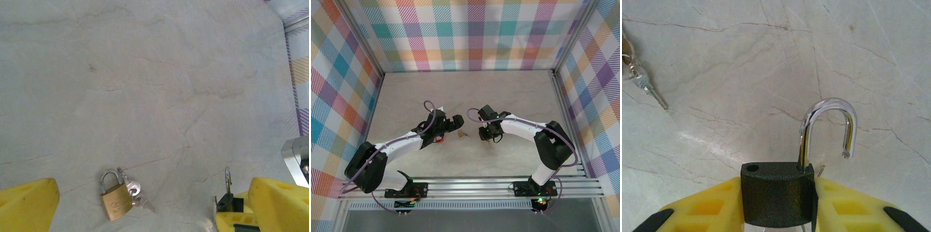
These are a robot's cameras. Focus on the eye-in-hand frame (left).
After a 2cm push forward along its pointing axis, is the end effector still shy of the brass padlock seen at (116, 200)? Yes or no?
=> yes
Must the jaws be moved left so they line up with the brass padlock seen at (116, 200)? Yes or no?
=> yes
